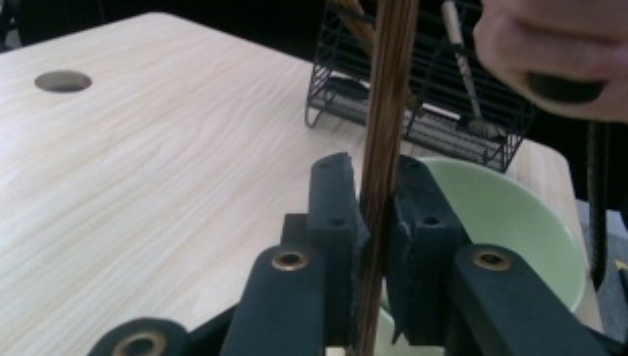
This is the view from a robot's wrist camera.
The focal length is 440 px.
A straight line from the brown chopstick at pixel 393,72 to the point at 498,210 would be 21.9 cm long.
From where the picture was taken, the point at 320,82 is about 46.7 cm away.
Behind the brown chopstick at pixel 393,72, at a greater camera distance, sits the point at 169,232, by 22.4 cm.
As for the point at 179,98 and the point at 114,196, the farther away is the point at 179,98.
In this image, the depth of the point at 218,302 is roughly 27.1 cm.
As far as I can tell, the point at 498,210 is 27.4 cm from the camera.
